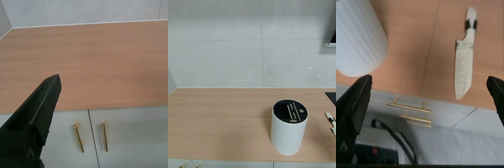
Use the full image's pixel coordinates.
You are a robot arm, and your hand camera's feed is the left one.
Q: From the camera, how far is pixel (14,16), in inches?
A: I'd say 36 in.
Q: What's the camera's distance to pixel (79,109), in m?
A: I'd say 0.42 m.
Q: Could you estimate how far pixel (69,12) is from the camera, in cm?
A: Around 87 cm.
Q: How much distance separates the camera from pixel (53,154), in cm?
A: The camera is 63 cm from pixel (53,154).
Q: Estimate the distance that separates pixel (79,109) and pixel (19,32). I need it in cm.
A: Just about 66 cm.
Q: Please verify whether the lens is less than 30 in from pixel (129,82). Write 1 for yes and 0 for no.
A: 1
